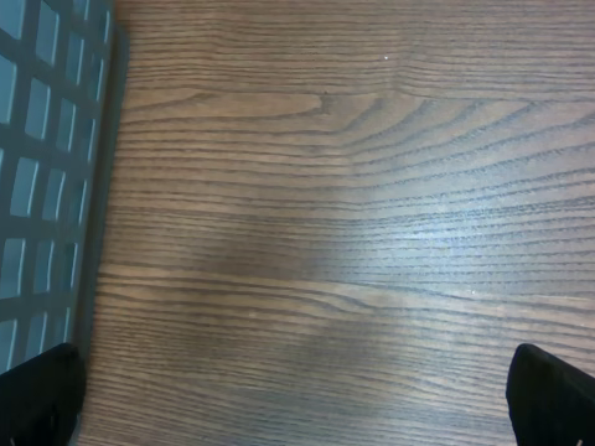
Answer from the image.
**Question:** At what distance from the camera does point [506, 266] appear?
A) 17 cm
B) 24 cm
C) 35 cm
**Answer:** B) 24 cm

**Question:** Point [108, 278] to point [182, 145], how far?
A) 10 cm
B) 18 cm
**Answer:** A) 10 cm

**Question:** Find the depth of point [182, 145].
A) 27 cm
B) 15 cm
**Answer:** A) 27 cm

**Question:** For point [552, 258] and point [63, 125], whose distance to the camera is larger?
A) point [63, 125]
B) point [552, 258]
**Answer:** B) point [552, 258]

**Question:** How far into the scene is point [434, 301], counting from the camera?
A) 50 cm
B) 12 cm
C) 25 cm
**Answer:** C) 25 cm

